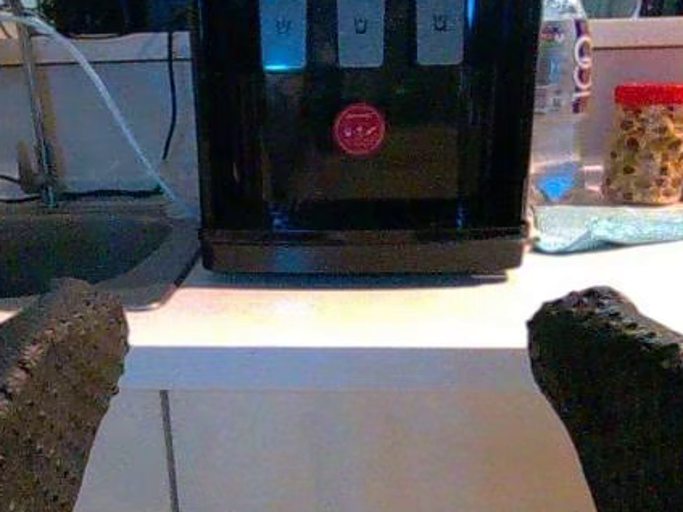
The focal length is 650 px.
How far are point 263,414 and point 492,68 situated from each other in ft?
1.061

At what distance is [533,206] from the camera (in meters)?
0.786

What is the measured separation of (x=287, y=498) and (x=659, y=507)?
0.423 m

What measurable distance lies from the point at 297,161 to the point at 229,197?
68 mm

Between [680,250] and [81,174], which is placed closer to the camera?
[680,250]

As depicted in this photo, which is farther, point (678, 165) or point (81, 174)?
point (81, 174)

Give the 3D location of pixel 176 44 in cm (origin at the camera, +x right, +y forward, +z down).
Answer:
(-21.9, 84.4, -28.1)

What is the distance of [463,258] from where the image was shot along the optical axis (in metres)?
0.541

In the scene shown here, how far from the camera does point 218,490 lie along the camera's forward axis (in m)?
0.466

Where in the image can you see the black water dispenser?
[361,89]

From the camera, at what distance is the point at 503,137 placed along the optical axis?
54.0 cm

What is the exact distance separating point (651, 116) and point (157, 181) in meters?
0.651

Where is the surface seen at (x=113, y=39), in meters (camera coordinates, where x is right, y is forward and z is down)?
(-0.304, 0.842, -0.289)

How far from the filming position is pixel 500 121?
538mm

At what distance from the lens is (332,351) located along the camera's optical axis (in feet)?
1.413

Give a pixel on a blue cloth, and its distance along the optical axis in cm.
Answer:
(633, 226), 67.0 cm

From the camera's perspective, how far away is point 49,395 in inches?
2.91

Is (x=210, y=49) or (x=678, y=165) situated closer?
(x=210, y=49)

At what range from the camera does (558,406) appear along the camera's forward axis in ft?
0.334
